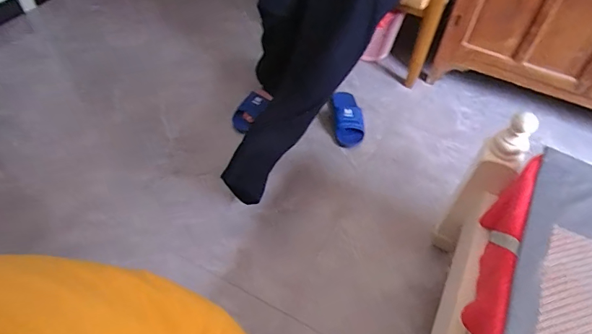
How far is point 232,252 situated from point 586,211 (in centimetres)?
75.8

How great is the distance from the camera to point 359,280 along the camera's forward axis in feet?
3.38

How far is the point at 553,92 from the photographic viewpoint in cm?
139.6

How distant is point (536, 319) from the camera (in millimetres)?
561

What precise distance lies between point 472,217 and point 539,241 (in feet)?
0.94

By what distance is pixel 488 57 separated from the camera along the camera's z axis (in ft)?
4.53

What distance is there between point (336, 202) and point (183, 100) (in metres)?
0.58

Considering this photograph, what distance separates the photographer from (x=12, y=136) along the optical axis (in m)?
1.15

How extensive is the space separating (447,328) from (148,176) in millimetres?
838

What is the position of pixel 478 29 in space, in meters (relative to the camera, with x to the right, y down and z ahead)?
(0.598, -0.451, 1.337)

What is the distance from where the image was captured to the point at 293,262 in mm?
1024

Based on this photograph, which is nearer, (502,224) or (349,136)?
(502,224)

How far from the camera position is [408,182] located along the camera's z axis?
1.31 meters

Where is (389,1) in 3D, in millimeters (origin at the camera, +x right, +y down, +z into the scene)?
(256, -454, 1117)

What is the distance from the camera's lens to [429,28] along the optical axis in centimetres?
136.7

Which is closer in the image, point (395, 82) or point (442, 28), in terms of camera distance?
point (442, 28)

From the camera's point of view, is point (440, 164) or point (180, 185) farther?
point (440, 164)

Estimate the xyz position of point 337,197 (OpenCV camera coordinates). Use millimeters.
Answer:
(123, 89, 1210)

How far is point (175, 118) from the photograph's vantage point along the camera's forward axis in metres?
1.27

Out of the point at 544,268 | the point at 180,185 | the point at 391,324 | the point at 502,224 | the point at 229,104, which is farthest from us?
the point at 229,104

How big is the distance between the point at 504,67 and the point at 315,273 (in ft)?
3.19

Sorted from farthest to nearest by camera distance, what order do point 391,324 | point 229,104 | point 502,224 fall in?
point 229,104 > point 391,324 > point 502,224

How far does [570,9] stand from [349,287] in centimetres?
99.9
